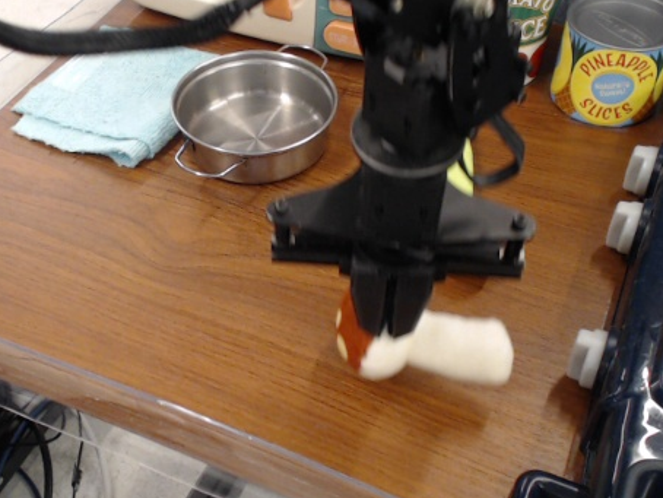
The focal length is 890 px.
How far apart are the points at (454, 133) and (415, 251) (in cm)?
6.7
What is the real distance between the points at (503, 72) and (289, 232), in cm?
11.2
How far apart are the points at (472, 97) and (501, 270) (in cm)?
10.1
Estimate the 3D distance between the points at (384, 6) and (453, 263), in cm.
14.9
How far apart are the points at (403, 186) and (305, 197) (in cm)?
4.9
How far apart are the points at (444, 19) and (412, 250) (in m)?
0.129
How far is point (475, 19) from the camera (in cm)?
24.8
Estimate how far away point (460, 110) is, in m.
0.275
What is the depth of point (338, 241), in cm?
35.8
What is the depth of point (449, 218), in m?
0.341
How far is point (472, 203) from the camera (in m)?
0.346
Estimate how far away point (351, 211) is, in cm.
34.4
